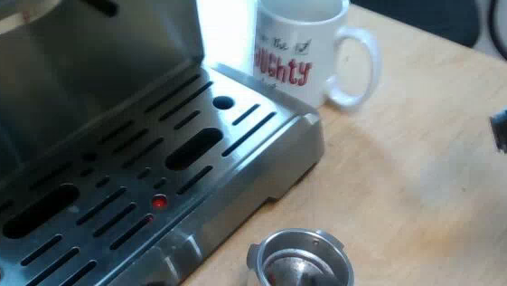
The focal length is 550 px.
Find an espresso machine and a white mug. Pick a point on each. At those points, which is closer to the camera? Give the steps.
Espresso machine: pixel (98, 157), depth ≈ 39.5 cm
White mug: pixel (301, 64), depth ≈ 48.3 cm
Depths: 39.5 < 48.3
Closer to the camera: espresso machine
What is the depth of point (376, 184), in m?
0.464
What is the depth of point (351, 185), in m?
0.462
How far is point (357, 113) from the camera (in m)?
0.528
